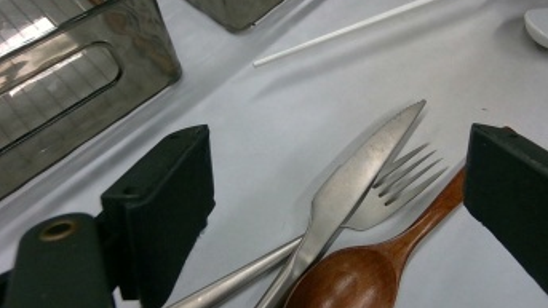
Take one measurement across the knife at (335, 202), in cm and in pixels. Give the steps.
Actual span ≈ 2.2 cm
Endpoints: (318, 190), (351, 213)
Span in pixels = √((351 - 318)² + (213 - 190)²) = 40 px
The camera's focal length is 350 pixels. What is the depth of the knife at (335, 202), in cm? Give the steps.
Depth = focal length × actual span / span in pixels = 350 × 2.2 / 40 = 19.3 cm
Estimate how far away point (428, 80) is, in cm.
24.0
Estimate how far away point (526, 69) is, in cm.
25.1
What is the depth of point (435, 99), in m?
0.233
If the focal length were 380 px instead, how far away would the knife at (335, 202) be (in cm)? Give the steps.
Depth = focal length × actual span / span in pixels = 380 × 2.2 / 40 = 20.9 cm
